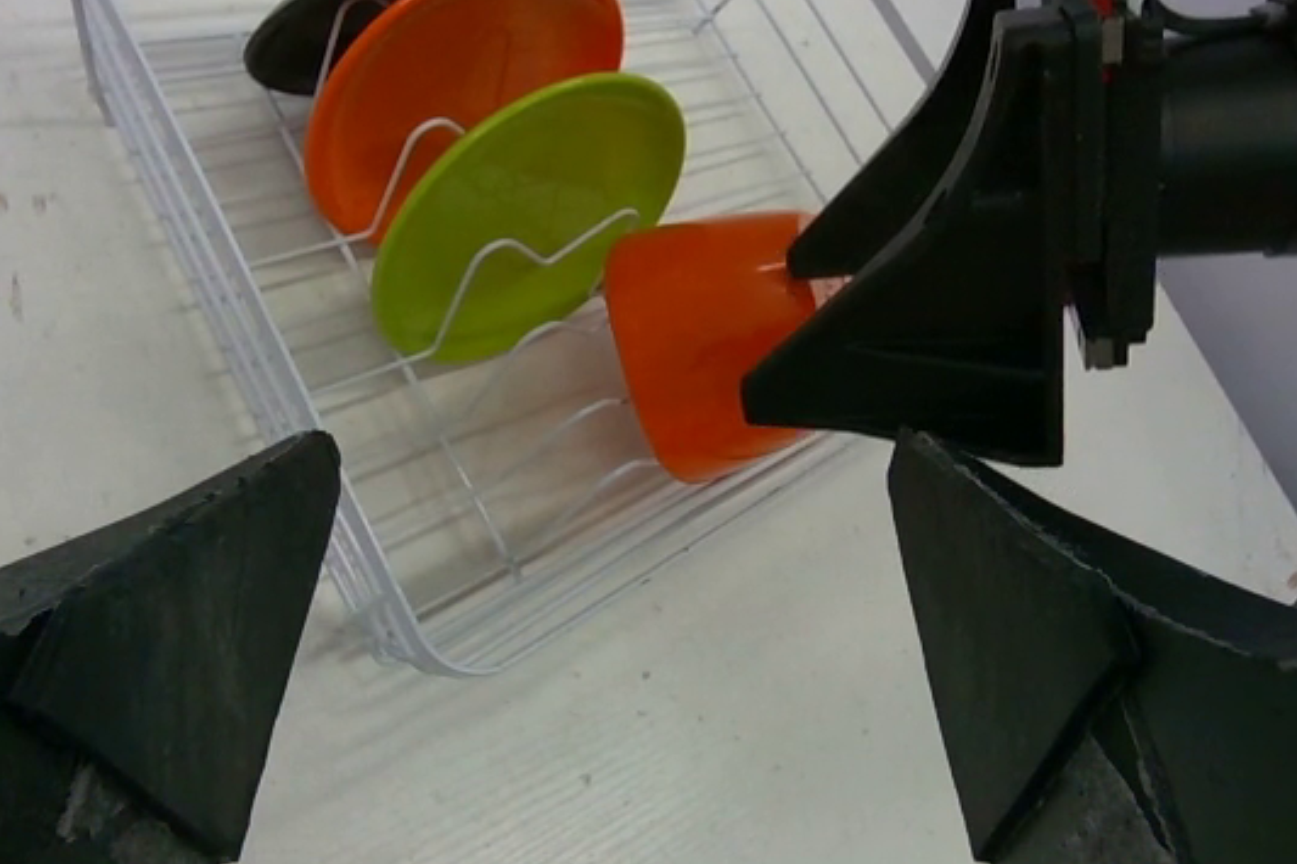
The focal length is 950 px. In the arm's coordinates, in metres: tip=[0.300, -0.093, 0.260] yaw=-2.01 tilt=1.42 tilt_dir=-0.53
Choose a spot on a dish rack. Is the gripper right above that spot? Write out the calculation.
Dish rack: at (507, 502)
Spot straight below the gripper: (284, 731)
Error right in the picture ≈ 0.074 m
Error up in the picture ≈ 0.099 m
Picture right, in the arm's axes = (cos(yaw), sin(yaw)) = (cos(-2.01), sin(-2.01)) = (-0.425, -0.905)
Picture up, in the arm's axes = (-sin(yaw), cos(yaw)) = (0.905, -0.425)
Move = error right × picture right + error up × picture up = 0.074 × (-0.425, -0.905) + 0.099 × (0.905, -0.425) = (0.058, -0.109) m
Target = tip + move = (0.300, -0.093) + (0.058, -0.109) = (0.358, -0.202) m
Distance to move = √(0.058² + (-0.109)²) = 0.123 m
Lined up (within 0.02 m)? 0.123 ≥ 0.02, so no
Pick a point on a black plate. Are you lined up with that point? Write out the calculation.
Black plate: at (285, 52)
Spot straight below the gripper: (284, 731)
Error right in the picture ≈ -0.060 m
Error up in the picture ≈ 0.228 m
Picture right, in the arm's axes = (cos(yaw), sin(yaw)) = (cos(-2.01), sin(-2.01)) = (-0.425, -0.905)
Picture up, in the arm's axes = (-sin(yaw), cos(yaw)) = (0.905, -0.425)
Move = error right × picture right + error up × picture up = -0.060 × (-0.425, -0.905) + 0.228 × (0.905, -0.425) = (0.232, -0.043) m
Target = tip + move = (0.300, -0.093) + (0.232, -0.043) = (0.532, -0.136) m
Distance to move = √(0.232² + (-0.043)²) = 0.236 m
Lined up (within 0.02 m)? 0.236 ≥ 0.02, so no
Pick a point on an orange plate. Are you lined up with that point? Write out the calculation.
Orange plate: at (507, 25)
Spot straight below the gripper: (284, 731)
Error right in the picture ≈ 0.013 m
Error up in the picture ≈ 0.243 m
Picture right, in the arm's axes = (cos(yaw), sin(yaw)) = (cos(-2.01), sin(-2.01)) = (-0.425, -0.905)
Picture up, in the arm's axes = (-sin(yaw), cos(yaw)) = (0.905, -0.425)
Move = error right × picture right + error up × picture up = 0.013 × (-0.425, -0.905) + 0.243 × (0.905, -0.425) = (0.214, -0.115) m
Target = tip + move = (0.300, -0.093) + (0.214, -0.115) = (0.514, -0.208) m
Distance to move = √(0.214² + (-0.115)²) = 0.243 m
Lined up (within 0.02 m)? 0.243 ≥ 0.02, so no
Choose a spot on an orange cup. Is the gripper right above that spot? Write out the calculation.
Orange cup: at (702, 293)
Spot straight below the gripper: (284, 731)
Error right in the picture ≈ 0.102 m
Error up in the picture ≈ 0.146 m
Picture right, in the arm's axes = (cos(yaw), sin(yaw)) = (cos(-2.01), sin(-2.01)) = (-0.425, -0.905)
Picture up, in the arm's axes = (-sin(yaw), cos(yaw)) = (0.905, -0.425)
Move = error right × picture right + error up × picture up = 0.102 × (-0.425, -0.905) + 0.146 × (0.905, -0.425) = (0.089, -0.154) m
Target = tip + move = (0.300, -0.093) + (0.089, -0.154) = (0.389, -0.247) m
Distance to move = √(0.089² + (-0.154)²) = 0.178 m
Lined up (within 0.02 m)? 0.178 ≥ 0.02, so no
